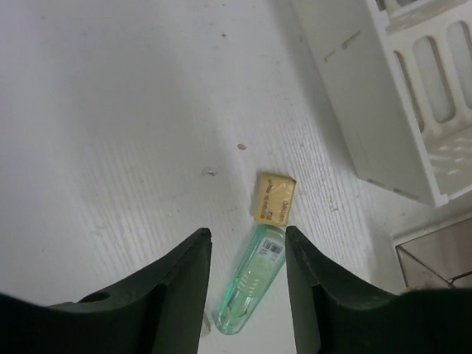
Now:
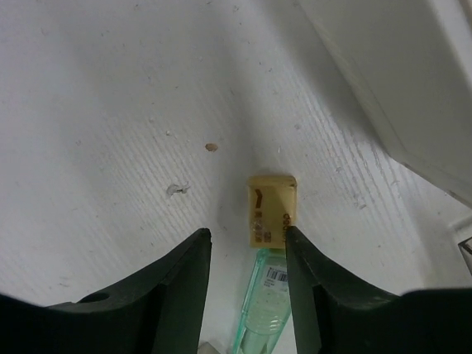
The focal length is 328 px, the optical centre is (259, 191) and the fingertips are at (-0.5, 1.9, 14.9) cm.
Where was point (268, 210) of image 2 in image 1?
[274, 196]
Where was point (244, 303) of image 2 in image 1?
[238, 268]
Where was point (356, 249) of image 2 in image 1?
[326, 241]
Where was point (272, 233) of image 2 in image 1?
[273, 213]
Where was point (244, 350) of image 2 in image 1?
[231, 308]
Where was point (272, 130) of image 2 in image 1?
[285, 143]
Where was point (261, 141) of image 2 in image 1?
[276, 149]
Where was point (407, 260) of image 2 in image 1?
[360, 256]
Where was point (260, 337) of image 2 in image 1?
[246, 298]
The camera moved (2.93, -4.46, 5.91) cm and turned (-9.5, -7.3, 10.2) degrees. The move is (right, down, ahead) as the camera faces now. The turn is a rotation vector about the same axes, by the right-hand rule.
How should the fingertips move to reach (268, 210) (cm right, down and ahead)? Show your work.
In image 1: (274, 196)
Lens distortion: small
Without the rotation = (274, 196) rotated by (9.5, 7.3, -10.2) degrees = (312, 135)
Disparity in y = 135 - 210 = -75 px
Pixels from centre = 135 - 191 = -56 px
Depth = (focal length * move down - pixels from centre * move ahead) / disparity = (328 * (-4.46) - (-56) * 5.91) / (-75) = (-1462.88 - (-330.96)) / (-75) = -1131.92 / (-75) = 15.1 cm
Right of the camera = (x - centre x) * depth / focal length = (268 - 259) * 15.1 / 328 = 0.4 cm
Down from the camera = (y - centre y) * depth / focal length = (210 - 191) * 15.1 / 328 = 0.9 cm
From the fingertips = (right, down, depth) - fingertips = (0.4, 0.9, 15.1) - (-0.5, 1.9, 14.9) = (0.9, -1.0, 0.2) cm
Between the fingers? maybe
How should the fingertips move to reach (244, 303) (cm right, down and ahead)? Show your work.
In image 1: (238, 268)
Lens distortion: small
Without the rotation = (238, 268) rotated by (9.5, 7.3, -10.2) degrees = (289, 211)
Disparity in y = 211 - 303 = -92 px
Pixels from centre = 211 - 191 = 20 px
Depth = (focal length * move down - pixels from centre * move ahead) / disparity = (328 * (-4.46) - 20 * 5.91) / (-92) = (-1462.88 - 118.2) / (-92) = -1581.08 / (-92) = 17.2 cm
Right of the camera = (x - centre x) * depth / focal length = (244 - 259) * 17.2 / 328 = -0.8 cm
Down from the camera = (y - centre y) * depth / focal length = (303 - 191) * 17.2 / 328 = 5.9 cm
From the fingertips = (right, down, depth) - fingertips = (-0.8, 5.9, 17.2) - (-0.5, 1.9, 14.9) = (-0.3, 4.0, 2.3) cm
Between the fingers? no
